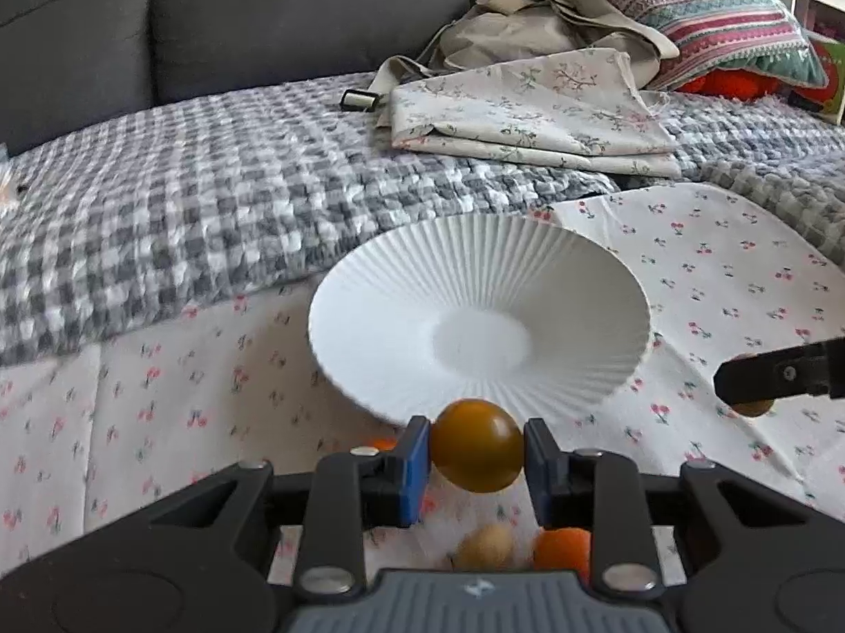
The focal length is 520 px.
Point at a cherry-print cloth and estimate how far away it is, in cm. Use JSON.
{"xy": [48, 449], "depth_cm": 25.3}
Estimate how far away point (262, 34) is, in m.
0.70
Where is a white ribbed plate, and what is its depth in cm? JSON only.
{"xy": [524, 315], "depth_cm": 36.2}
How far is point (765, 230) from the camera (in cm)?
42.5
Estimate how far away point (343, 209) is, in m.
0.41
